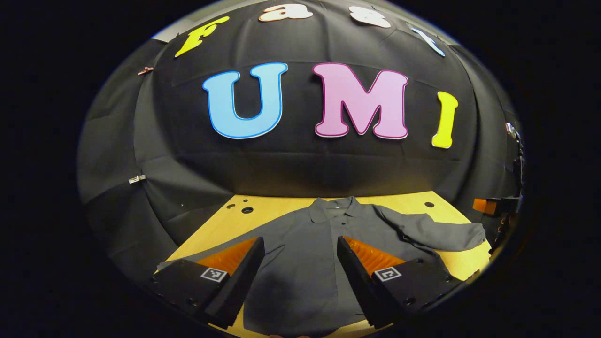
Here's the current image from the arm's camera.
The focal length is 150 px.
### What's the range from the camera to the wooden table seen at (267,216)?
53.6 cm

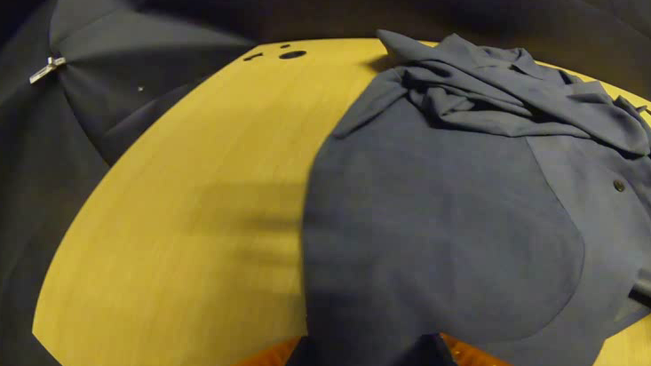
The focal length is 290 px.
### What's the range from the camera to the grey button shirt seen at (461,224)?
16.4 cm

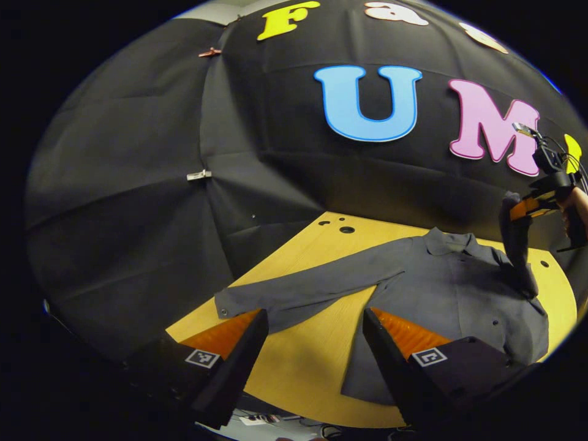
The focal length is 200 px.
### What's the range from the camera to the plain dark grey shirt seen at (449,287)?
31.2 cm

